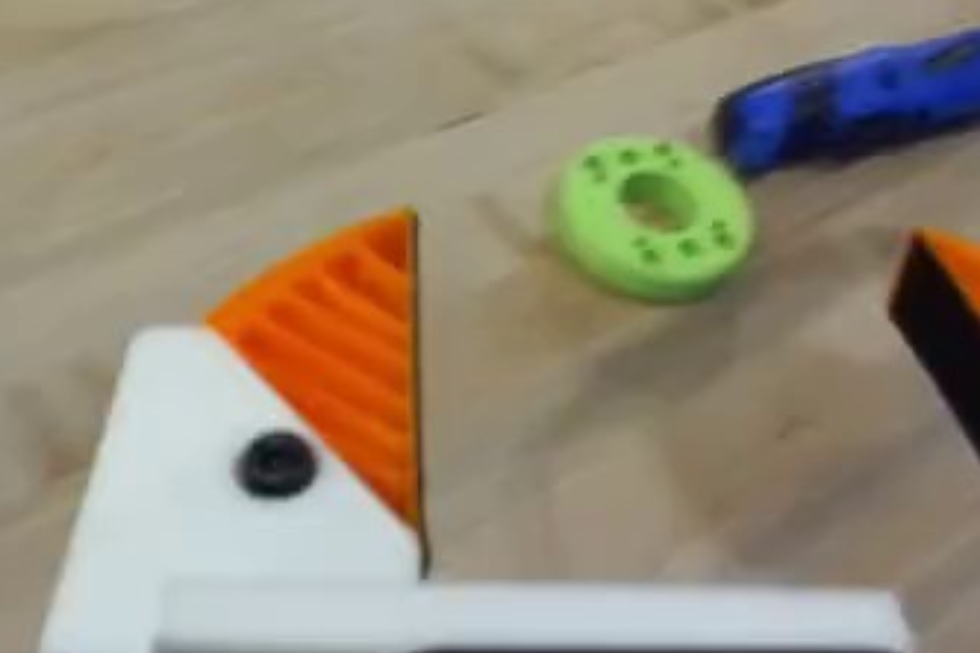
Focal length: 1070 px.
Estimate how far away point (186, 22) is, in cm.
55.9
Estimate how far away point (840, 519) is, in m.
0.419
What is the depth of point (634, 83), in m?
0.571
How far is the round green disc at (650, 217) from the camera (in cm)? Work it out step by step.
Actual span ≈ 8.5 cm
Endpoints: (562, 173), (736, 260)
Apparent span = sqrt((736 - 562)^2 + (260 - 173)^2) = 195 px
Distance from the camera = focal length * actual span / apparent span = 1070 * 8.5 / 195 = 46.6 cm
